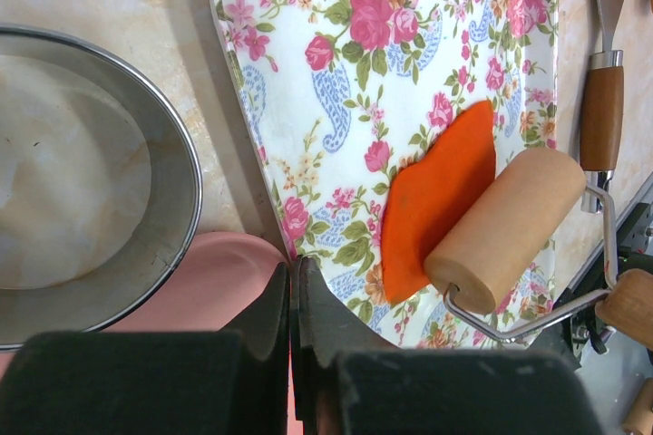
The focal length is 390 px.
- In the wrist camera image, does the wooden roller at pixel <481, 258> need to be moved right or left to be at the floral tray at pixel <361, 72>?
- Left.
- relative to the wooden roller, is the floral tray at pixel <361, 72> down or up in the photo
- Up.
